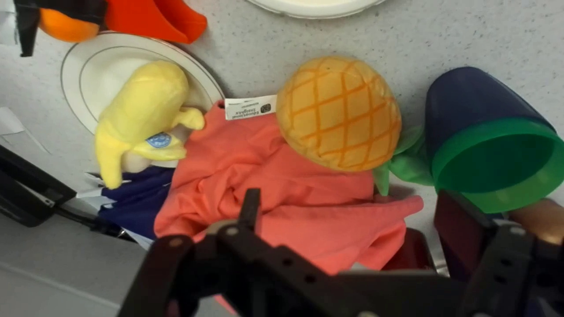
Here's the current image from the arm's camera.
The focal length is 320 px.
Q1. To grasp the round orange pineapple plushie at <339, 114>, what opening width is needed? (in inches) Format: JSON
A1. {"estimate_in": 3.7}

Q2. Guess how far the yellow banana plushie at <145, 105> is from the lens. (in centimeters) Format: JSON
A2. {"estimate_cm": 24.9}

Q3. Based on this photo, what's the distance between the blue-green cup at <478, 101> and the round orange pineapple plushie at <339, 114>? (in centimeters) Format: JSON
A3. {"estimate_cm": 9.3}

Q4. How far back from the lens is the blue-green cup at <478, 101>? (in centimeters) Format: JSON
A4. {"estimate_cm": 21.7}

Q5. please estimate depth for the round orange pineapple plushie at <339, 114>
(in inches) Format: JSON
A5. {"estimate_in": 8.8}

